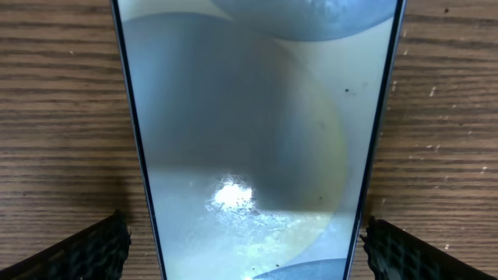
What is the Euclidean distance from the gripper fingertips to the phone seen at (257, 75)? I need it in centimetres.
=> About 5.7cm straight-line.
